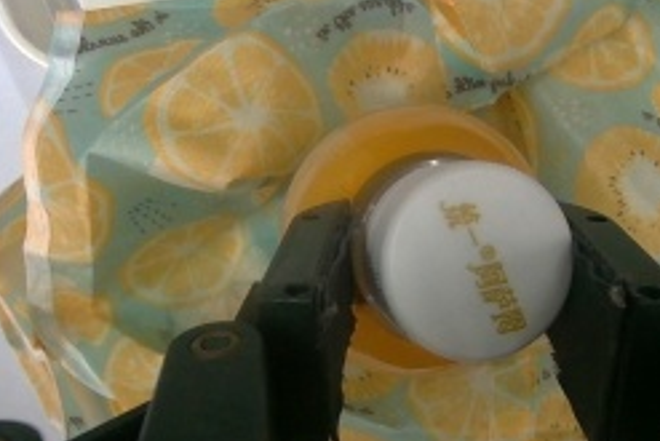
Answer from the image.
width across the white cap: 33 millimetres
the white cap distance from lens: 91 millimetres
